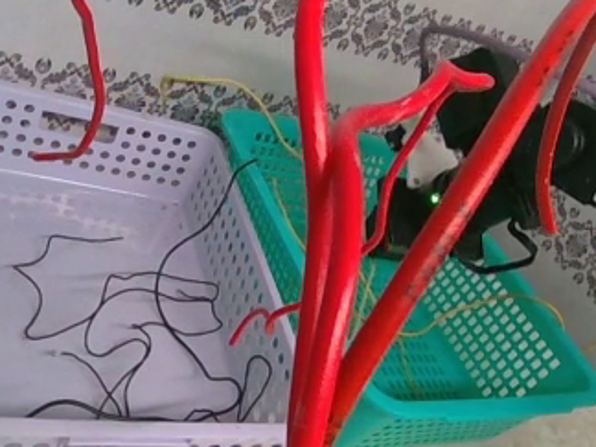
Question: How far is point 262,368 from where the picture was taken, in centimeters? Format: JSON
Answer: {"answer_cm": 52.8}

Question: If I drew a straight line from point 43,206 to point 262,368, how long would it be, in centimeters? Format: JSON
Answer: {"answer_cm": 24.4}

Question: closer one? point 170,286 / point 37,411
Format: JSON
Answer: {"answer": "point 37,411"}

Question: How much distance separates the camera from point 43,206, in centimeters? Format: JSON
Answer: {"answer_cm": 61.8}

